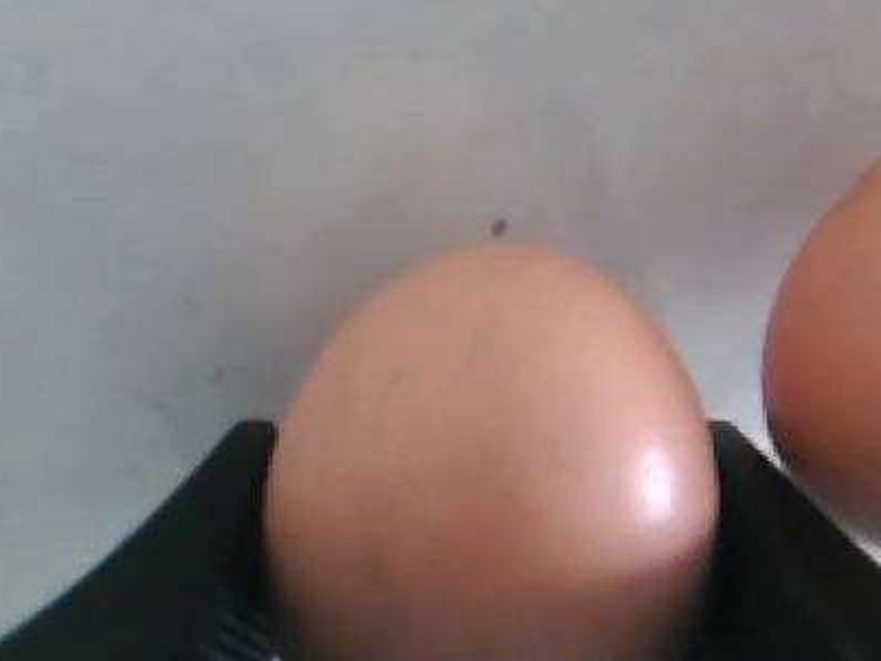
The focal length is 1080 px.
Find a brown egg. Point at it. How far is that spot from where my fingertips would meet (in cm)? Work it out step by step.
Where the fingertips would meet: pixel (486, 498), depth ~ 12.0 cm
Brown egg: pixel (491, 499), depth ~ 8.6 cm
Forward = object depth - fingertip depth = 8.6 - 12.0 = -3.4 cm
Right of the fingertips ~ 0.1 cm
Down from the fingertips ~ -0.9 cm
Distance = sqrt(forward**2 + right**2 + down**2) = sqrt((-3.4)**2 + 0.1**2 + (-0.9)**2) = 3.5 cm
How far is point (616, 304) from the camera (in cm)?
9.9
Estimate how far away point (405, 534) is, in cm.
8.7
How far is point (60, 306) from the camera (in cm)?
11.3
